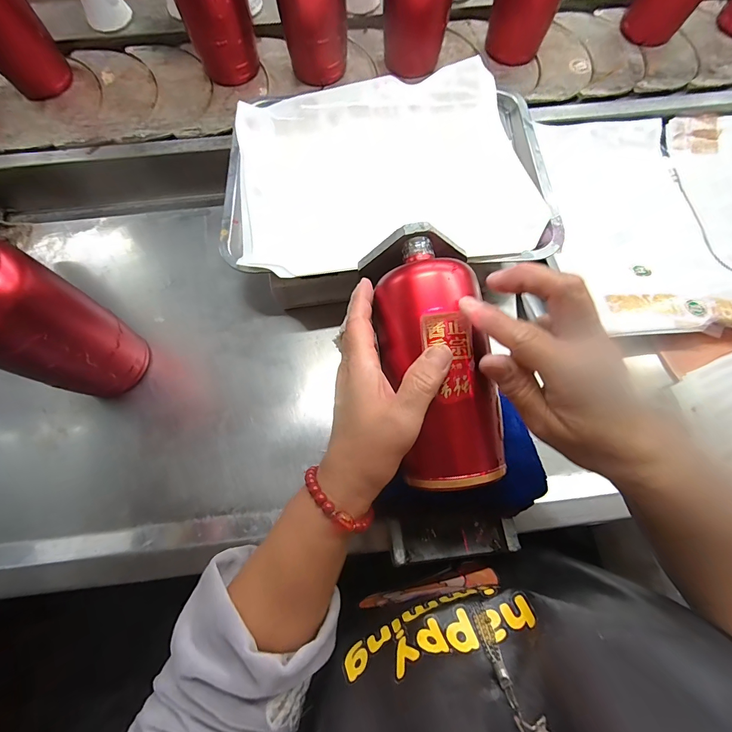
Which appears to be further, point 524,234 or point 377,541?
point 524,234

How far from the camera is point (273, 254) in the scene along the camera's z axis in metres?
0.371

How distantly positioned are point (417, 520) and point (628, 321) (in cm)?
30.2

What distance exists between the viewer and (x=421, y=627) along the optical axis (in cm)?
22.0

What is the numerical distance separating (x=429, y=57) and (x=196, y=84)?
0.326 metres

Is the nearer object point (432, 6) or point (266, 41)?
point (432, 6)

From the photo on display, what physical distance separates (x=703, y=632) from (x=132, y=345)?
49.0 cm

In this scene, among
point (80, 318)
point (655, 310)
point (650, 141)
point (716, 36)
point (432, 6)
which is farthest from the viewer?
point (716, 36)

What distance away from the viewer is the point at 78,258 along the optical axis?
1.483 feet

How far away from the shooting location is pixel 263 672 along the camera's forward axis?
0.206 meters

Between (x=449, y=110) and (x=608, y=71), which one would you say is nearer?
(x=449, y=110)

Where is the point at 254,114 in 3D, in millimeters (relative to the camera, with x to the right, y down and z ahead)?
(-133, -299, 428)

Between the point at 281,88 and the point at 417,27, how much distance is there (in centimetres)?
19.4

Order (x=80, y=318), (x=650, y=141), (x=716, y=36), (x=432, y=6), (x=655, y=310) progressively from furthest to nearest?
(x=716, y=36) > (x=650, y=141) > (x=432, y=6) > (x=655, y=310) > (x=80, y=318)

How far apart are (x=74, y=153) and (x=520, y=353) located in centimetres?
57.0

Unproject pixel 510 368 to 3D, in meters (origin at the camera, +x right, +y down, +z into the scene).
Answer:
(0.086, 0.002, 0.214)

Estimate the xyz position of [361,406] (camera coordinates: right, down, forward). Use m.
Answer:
(-0.003, 0.025, 0.223)

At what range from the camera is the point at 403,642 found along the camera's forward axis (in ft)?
0.712

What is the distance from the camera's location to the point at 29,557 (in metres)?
0.327

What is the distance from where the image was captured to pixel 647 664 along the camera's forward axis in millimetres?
171

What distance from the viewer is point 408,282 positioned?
273 millimetres

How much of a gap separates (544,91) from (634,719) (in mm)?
626

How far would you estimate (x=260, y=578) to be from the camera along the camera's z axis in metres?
0.235
